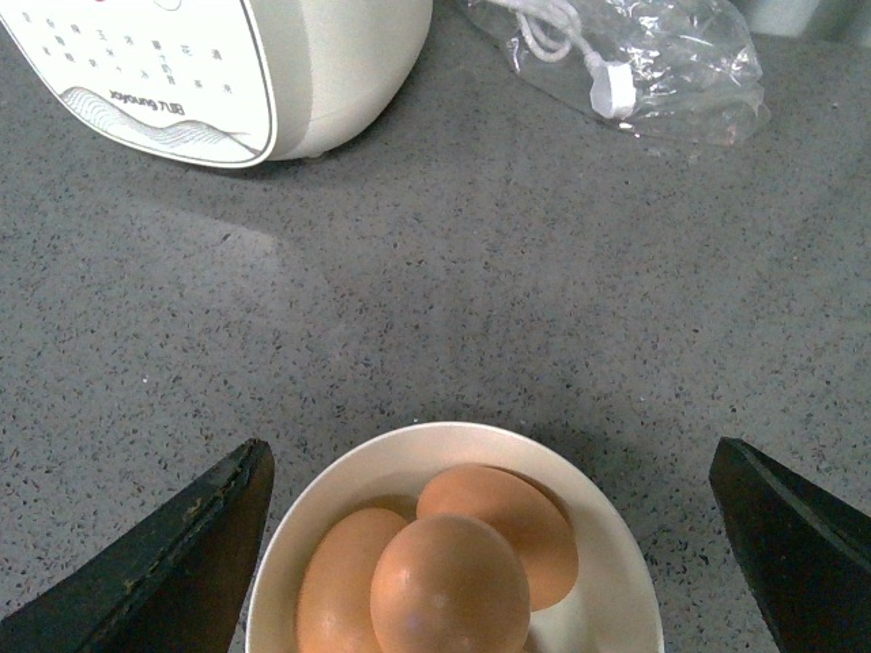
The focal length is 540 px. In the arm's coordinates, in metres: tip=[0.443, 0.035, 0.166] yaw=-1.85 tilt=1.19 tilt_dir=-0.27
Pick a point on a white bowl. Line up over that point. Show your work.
White bowl: pixel (599, 517)
Going straight down, the gripper lands at: (471, 527)
Offset right in the image ≈ 0.041 m
Offset up in the image ≈ 0.015 m
Image right, in the arm's axes = (cos(yaw), sin(yaw)) = (cos(-1.85), sin(-1.85)) = (-0.276, -0.961)
Image up, in the arm's axes = (-sin(yaw), cos(yaw)) = (0.961, -0.276)
Move = offset right × image right + offset up × image up = 0.041 × (-0.276, -0.961) + 0.015 × (0.961, -0.276) = (0.003, -0.044) m
New position = tip + move = (0.443, 0.035) + (0.003, -0.044) = (0.446, -0.009) m
Distance to move = √(0.003² + (-0.044)²) = 0.044 m
Lined up before moving (within 0.02 m)? 0.044 ≥ 0.02, so no
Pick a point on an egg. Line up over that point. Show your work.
Egg: pixel (449, 587)
Going straight down, the gripper lands at: (471, 527)
Offset right in the image ≈ -0.005 m
Offset up in the image ≈ -0.014 m
Image right, in the arm's axes = (cos(yaw), sin(yaw)) = (cos(-1.85), sin(-1.85)) = (-0.276, -0.961)
Image up, in the arm's axes = (-sin(yaw), cos(yaw)) = (0.961, -0.276)
Move = offset right × image right + offset up × image up = -0.005 × (-0.276, -0.961) + (-0.014) × (0.961, -0.276) = (-0.012, 0.009) m
New position = tip + move = (0.443, 0.035) + (-0.012, 0.009) = (0.431, 0.044) m
Distance to move = √((-0.012)² + 0.009²) = 0.015 m
Lined up before moving (within 0.02 m)? 0.015 < 0.02, so yes
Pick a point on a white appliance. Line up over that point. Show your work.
White appliance: pixel (206, 70)
Going straight down, the gripper lands at: (471, 527)
Offset right in the image ≈ -0.116 m
Offset up in the image ≈ 0.203 m
Image right, in the arm's axes = (cos(yaw), sin(yaw)) = (cos(-1.85), sin(-1.85)) = (-0.276, -0.961)
Image up, in the arm's axes = (-sin(yaw), cos(yaw)) = (0.961, -0.276)
Move = offset right × image right + offset up × image up = -0.116 × (-0.276, -0.961) + 0.203 × (0.961, -0.276) = (0.227, 0.055) m
New position = tip + move = (0.443, 0.035) + (0.227, 0.055) = (0.670, 0.090) m
Distance to move = √(0.227² + 0.055²) = 0.234 m
Lined up before moving (within 0.02 m)? 0.234 ≥ 0.02, so no
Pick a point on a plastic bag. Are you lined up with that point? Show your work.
Plastic bag: pixel (626, 61)
Going straight down, the gripper lands at: (471, 527)
Offset right in the image ≈ 0.107 m
Offset up in the image ≈ 0.298 m
Image right, in the arm's axes = (cos(yaw), sin(yaw)) = (cos(-1.85), sin(-1.85)) = (-0.276, -0.961)
Image up, in the arm's axes = (-sin(yaw), cos(yaw)) = (0.961, -0.276)
Move = offset right × image right + offset up × image up = 0.107 × (-0.276, -0.961) + 0.298 × (0.961, -0.276) = (0.257, -0.185) m
New position = tip + move = (0.443, 0.035) + (0.257, -0.185) = (0.700, -0.150) m
Distance to move = √(0.257² + (-0.185)²) = 0.317 m
Lined up (within 0.02 m)? 0.317 ≥ 0.02, so no
